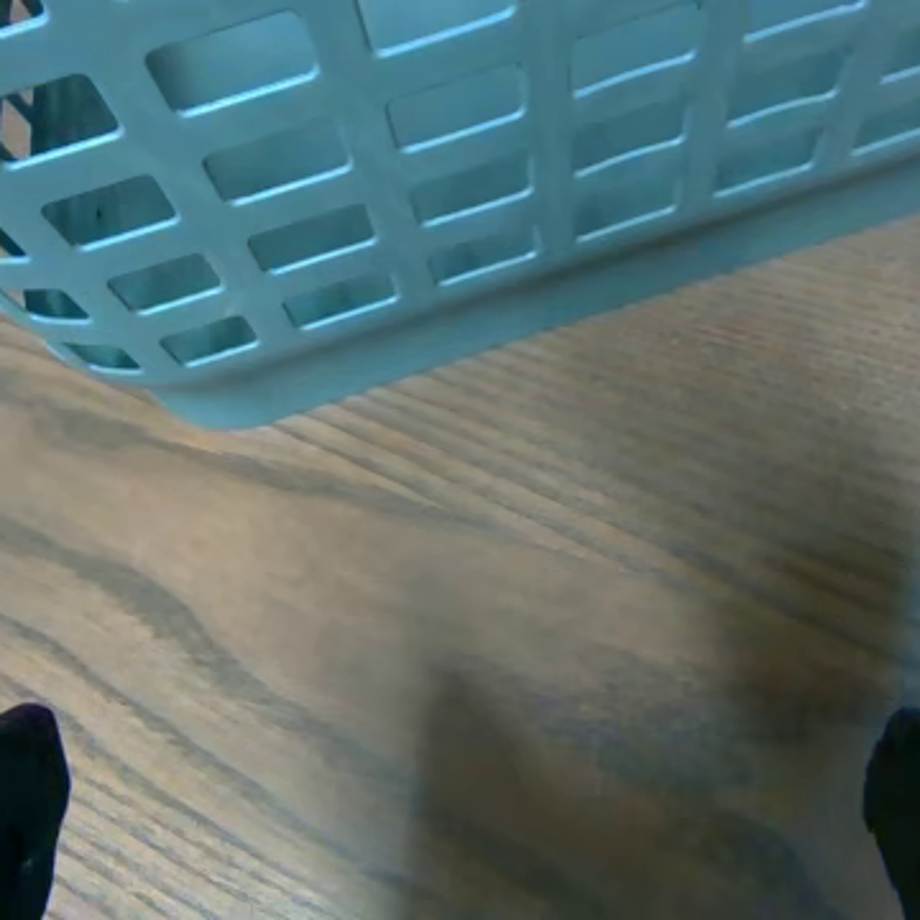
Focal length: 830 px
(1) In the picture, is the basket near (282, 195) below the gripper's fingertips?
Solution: No.
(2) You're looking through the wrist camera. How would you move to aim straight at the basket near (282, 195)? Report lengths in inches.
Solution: Left by 1.3 inches; up by 1.9 inches.
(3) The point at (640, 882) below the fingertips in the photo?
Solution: Yes.
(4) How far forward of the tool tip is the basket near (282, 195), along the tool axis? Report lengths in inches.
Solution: 3.8 inches.
